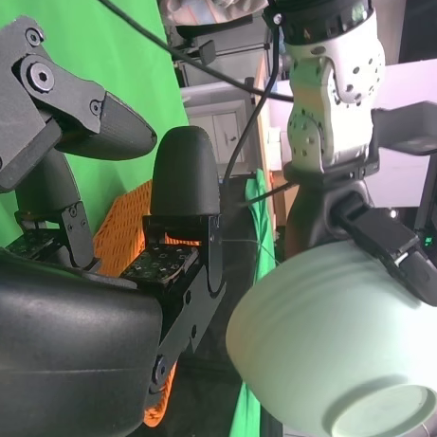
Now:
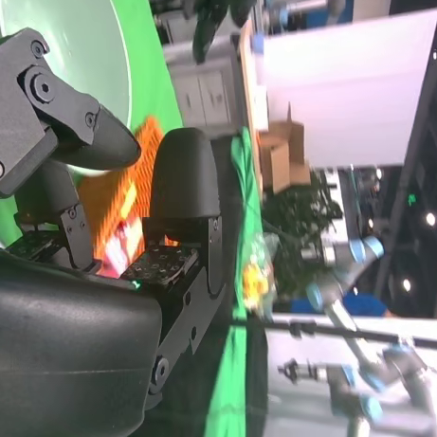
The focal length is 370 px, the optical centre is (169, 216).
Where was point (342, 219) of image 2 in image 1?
hidden
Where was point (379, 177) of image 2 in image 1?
[393, 219]
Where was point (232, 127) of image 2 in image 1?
[246, 167]
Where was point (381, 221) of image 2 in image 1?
hidden
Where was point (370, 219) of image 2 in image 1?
hidden
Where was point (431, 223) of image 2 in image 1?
out of view
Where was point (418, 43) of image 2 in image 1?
[429, 86]
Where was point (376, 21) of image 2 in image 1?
[388, 68]
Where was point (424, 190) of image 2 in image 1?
out of view
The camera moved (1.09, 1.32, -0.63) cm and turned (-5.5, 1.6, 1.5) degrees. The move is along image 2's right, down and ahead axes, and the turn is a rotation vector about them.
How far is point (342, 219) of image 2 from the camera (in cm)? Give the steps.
Same point in image 1: hidden, so can't triangulate
Estimated depth ≈ 433.6 cm
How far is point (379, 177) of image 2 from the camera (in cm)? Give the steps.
Same point in image 1: (393, 219)
Lens distortion: small
Without the rotation = (393, 219) rotated by (5.5, -1.6, -1.5) degrees = (380, 178)
Disparity in x = 380 - 379 = 1 px, too small to triangulate
Estimated depth ≈ 430.1 cm
